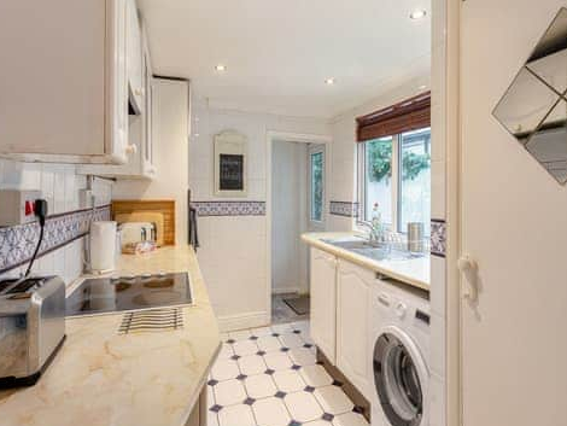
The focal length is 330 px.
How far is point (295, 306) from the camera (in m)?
3.805
